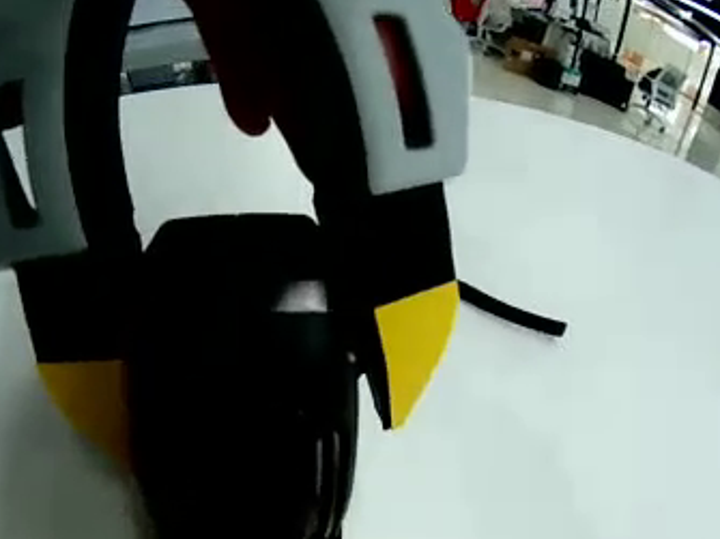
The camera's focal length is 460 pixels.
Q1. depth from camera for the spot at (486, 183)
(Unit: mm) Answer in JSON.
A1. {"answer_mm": 321}

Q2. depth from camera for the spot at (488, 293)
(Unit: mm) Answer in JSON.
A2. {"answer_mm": 226}

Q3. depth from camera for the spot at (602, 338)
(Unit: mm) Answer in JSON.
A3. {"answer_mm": 218}

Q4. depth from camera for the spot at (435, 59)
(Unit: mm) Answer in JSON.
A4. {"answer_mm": 83}

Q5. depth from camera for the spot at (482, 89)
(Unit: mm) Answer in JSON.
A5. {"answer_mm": 3272}

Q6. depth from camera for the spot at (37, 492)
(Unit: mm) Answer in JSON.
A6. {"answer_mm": 112}

